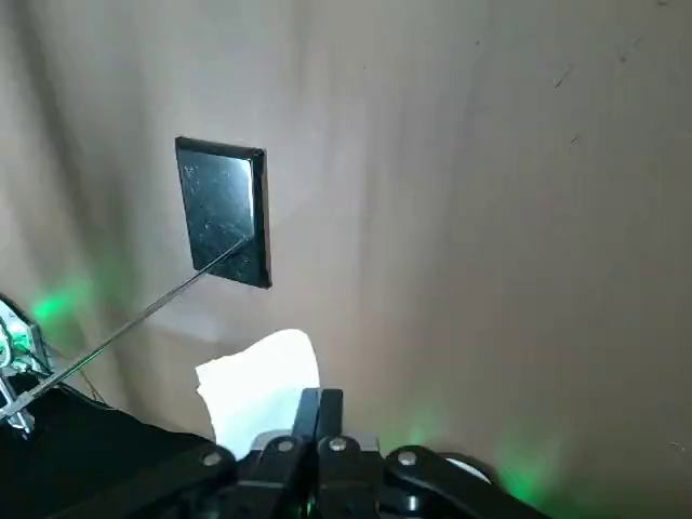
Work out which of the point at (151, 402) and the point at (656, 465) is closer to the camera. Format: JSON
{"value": "point at (656, 465)"}
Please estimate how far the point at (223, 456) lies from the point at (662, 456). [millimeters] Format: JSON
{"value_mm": 646}
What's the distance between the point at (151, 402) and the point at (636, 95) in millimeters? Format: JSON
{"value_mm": 1002}
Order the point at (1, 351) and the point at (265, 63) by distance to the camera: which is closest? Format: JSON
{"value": "point at (265, 63)"}
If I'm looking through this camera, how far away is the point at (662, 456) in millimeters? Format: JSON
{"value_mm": 535}
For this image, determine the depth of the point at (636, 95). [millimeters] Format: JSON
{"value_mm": 371}
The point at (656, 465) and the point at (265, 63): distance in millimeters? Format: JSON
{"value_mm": 704}
